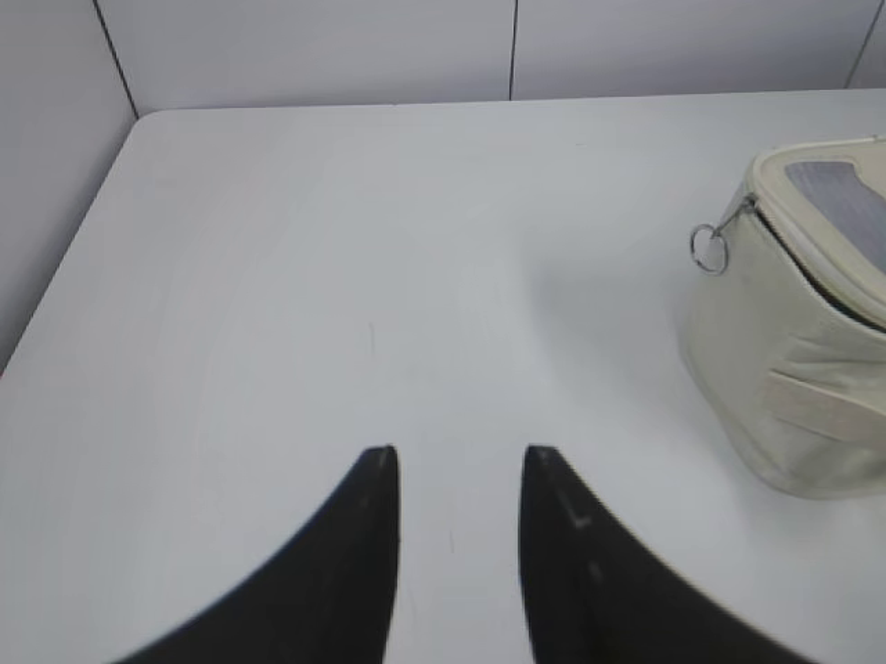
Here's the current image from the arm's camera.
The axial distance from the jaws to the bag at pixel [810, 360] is 0.199 m.
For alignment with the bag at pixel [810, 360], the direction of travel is right.
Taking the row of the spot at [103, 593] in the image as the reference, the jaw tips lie above it.
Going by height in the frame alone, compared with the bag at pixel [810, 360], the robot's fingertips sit lower.
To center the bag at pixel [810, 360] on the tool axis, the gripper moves 0.170 m to the right and 0.063 m down.
